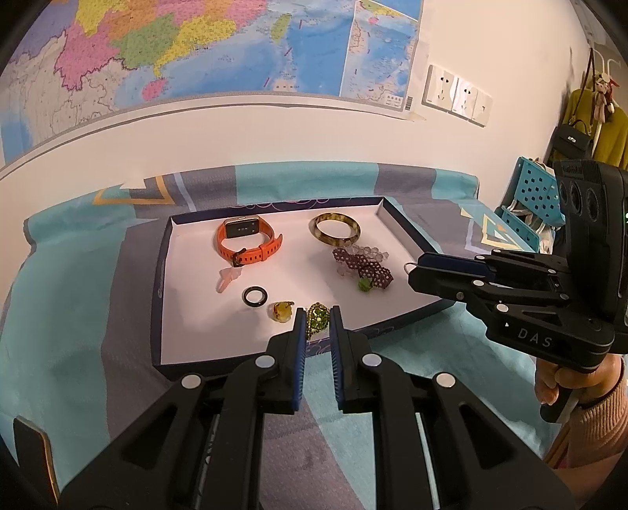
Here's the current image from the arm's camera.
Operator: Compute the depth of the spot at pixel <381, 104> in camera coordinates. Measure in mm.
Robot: The spot at pixel <381, 104> sits about 351 mm away.
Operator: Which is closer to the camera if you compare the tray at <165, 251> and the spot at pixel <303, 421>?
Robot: Should be the spot at pixel <303, 421>.
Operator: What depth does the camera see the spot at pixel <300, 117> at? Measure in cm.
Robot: 32.5 cm from the camera.
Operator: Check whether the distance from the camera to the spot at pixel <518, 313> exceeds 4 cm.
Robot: Yes
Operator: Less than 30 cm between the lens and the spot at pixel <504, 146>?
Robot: No
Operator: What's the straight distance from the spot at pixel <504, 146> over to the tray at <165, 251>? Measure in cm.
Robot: approx 87.3 cm
